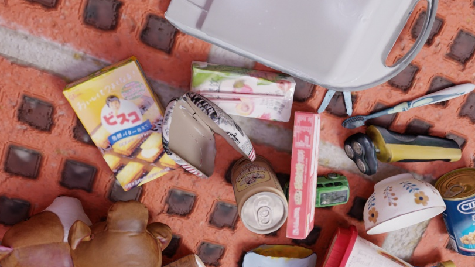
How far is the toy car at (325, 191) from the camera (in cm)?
73.2
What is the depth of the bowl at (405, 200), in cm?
74.0
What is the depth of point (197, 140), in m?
0.568
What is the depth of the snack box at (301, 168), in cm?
67.0
